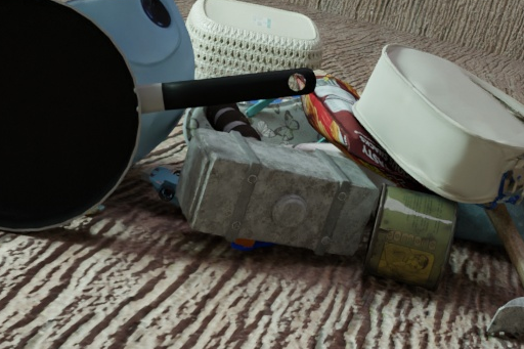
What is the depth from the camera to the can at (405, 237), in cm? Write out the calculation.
Opposite edges: (422, 192), (400, 282)
Real span across the view: about 8.8 cm
Span in the image = sqrt((422 - 400)^2 + (282 - 192)^2) = 93 px
Focal length: about 940 px
Depth = focal length * real span / span in the image = 940 * 8.8 / 93 = 88.9 cm
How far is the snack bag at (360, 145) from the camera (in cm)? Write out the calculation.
Opposite edges: (316, 79), (427, 190)
Real span across the view: about 16.4 cm
Span in the image = sqrt((427 - 316)^2 + (190 - 79)^2) = 157 px
Depth = focal length * real span / span in the image = 940 * 16.4 / 157 = 98.2 cm
